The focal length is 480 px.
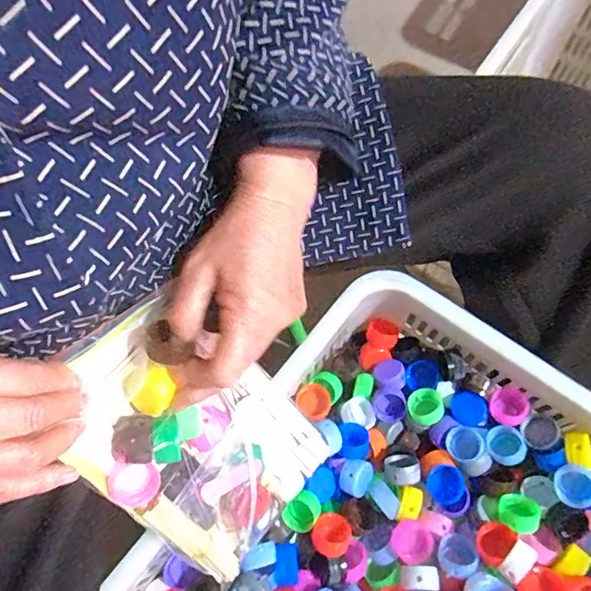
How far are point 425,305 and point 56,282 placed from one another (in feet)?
1.12

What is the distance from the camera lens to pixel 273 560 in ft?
1.31

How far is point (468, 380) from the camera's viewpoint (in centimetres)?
45.5

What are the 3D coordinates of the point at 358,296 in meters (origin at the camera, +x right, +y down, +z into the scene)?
(0.059, 0.001, 0.452)

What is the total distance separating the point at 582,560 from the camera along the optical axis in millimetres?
381

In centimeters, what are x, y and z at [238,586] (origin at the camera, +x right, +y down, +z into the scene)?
(-4.7, 24.1, 39.6)

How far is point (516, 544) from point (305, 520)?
0.577ft

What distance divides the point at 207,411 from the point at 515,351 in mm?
265

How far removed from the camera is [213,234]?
303 mm

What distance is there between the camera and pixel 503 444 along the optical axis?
17.01 inches

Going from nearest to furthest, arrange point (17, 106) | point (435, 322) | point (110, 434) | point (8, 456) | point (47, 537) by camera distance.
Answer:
point (17, 106)
point (8, 456)
point (47, 537)
point (110, 434)
point (435, 322)

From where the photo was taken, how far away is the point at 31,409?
26.3 cm

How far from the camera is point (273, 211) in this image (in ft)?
1.03

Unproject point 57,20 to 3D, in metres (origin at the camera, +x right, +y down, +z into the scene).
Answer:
(-0.065, -0.076, 0.136)

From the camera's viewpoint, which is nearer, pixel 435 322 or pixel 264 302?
pixel 264 302

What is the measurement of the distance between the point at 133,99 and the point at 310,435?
325mm

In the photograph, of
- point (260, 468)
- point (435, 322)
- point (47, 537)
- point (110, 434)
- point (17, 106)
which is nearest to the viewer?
point (17, 106)

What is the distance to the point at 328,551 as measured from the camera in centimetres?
39.8

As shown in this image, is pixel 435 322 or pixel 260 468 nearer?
pixel 260 468

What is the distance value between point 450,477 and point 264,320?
25.9cm

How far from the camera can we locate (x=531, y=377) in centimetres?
41.6

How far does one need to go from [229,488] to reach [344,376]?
17.0 cm

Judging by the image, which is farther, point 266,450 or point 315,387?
point 315,387
